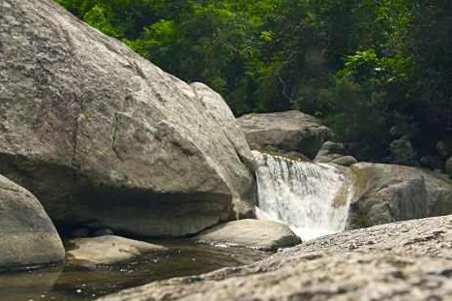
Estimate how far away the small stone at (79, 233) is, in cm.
993.8
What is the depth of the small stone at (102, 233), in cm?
993.8
